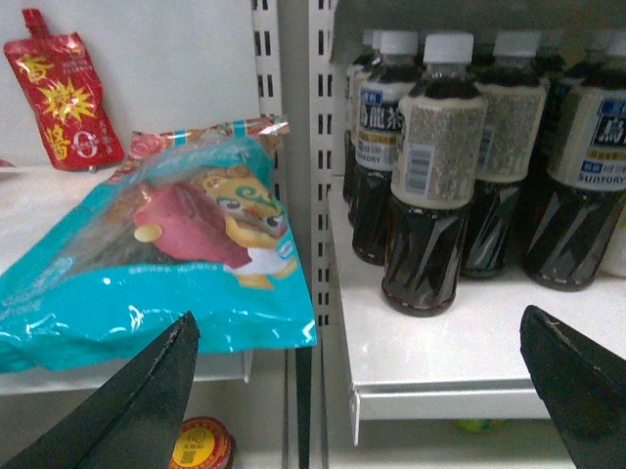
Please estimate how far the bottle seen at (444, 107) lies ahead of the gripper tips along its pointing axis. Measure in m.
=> 0.185 m.
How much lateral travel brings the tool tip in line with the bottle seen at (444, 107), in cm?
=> 7.0 cm right.
